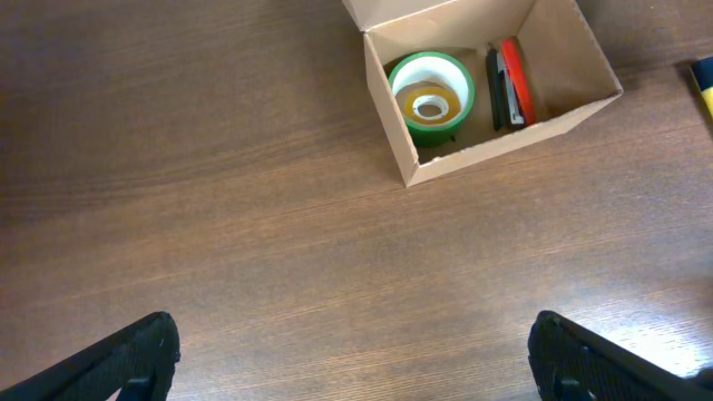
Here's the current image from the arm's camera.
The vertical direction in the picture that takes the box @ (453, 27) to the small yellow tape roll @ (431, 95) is down.
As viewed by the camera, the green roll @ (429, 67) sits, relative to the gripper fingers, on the right.
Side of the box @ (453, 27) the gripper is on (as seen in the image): left
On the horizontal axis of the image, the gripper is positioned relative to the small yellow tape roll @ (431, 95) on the left.
